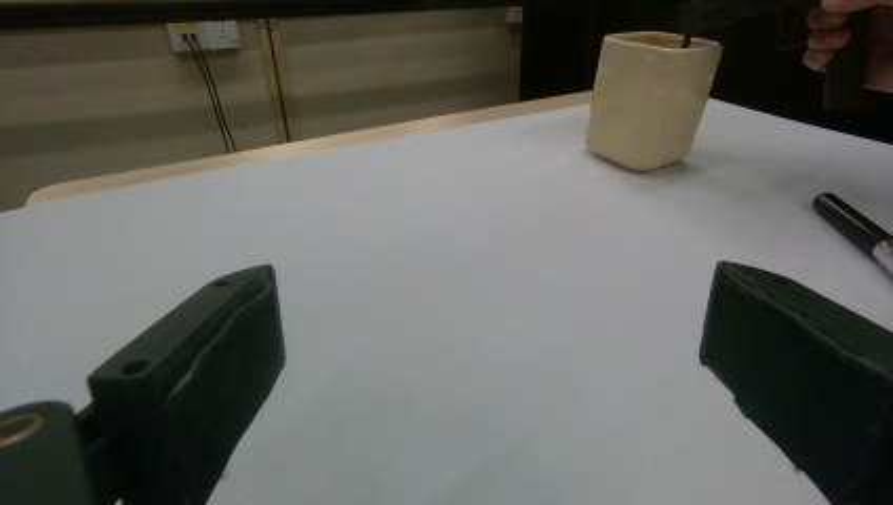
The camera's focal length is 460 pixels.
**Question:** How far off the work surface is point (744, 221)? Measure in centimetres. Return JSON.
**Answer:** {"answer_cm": 0.0}

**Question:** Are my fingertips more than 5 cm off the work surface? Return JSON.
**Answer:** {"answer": true}

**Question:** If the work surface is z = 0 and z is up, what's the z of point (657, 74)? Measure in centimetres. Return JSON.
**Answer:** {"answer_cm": 8.9}

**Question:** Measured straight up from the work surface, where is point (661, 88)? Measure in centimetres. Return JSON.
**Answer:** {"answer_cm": 7.8}

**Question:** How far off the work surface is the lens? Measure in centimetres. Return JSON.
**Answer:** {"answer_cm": 17.5}

